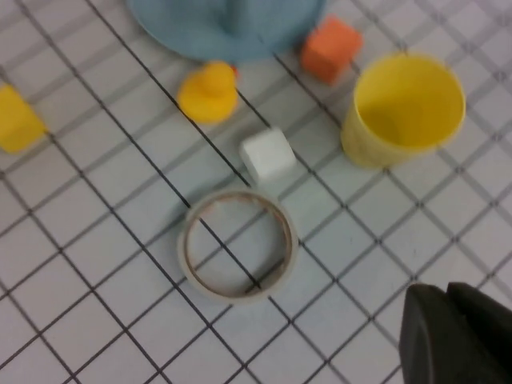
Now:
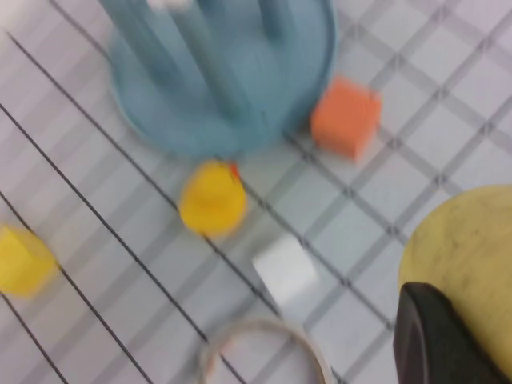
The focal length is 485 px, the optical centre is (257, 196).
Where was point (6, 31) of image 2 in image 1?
out of view
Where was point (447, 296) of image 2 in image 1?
on the gripper
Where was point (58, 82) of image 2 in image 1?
out of view
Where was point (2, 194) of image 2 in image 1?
out of view
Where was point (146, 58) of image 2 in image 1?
out of view
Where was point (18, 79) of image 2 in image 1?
out of view
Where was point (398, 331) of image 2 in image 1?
on the gripper
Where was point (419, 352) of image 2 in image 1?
on the gripper
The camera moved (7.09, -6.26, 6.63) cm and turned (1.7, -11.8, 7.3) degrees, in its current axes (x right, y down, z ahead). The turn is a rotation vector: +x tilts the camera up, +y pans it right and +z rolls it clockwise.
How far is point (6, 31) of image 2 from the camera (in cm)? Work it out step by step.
In image 1: out of view, so can't triangulate
Depth by eye ≈ 45.8 cm
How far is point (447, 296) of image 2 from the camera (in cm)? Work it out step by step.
In image 1: it moves with the camera, so can't triangulate
Depth by eye ≈ 10.3 cm
